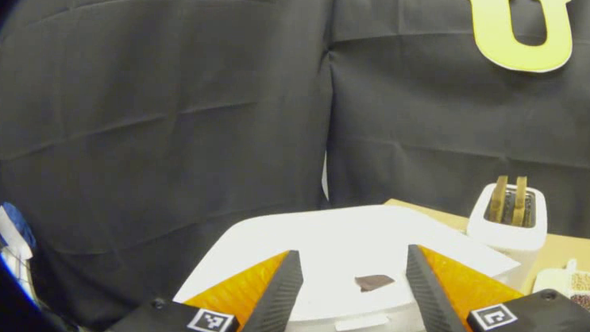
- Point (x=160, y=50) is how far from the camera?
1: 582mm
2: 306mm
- 1
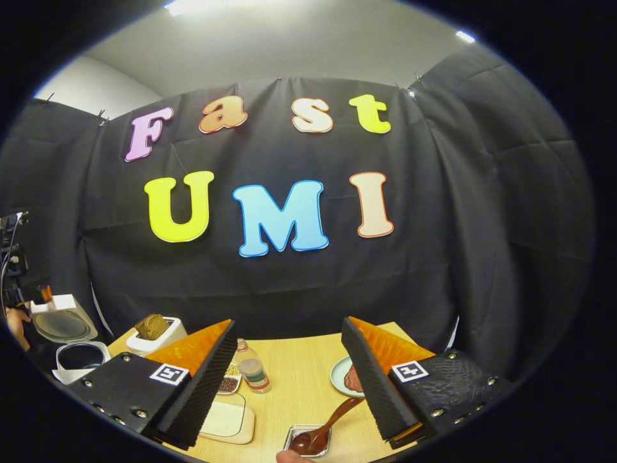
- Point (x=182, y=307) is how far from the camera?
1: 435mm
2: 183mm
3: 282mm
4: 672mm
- 4
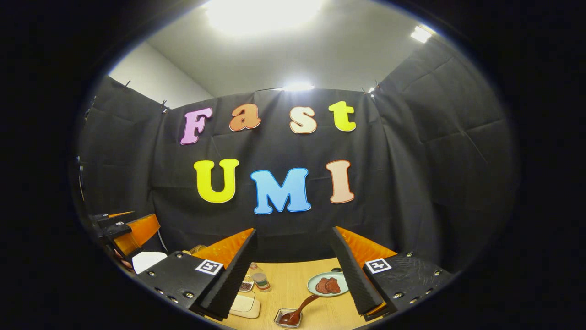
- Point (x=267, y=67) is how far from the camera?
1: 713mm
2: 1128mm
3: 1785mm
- 3
